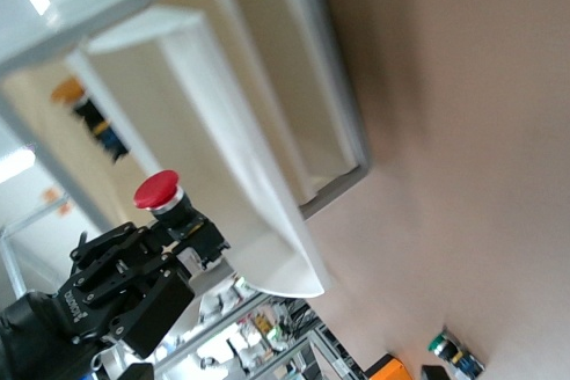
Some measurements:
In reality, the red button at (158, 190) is 4.1 cm wide.
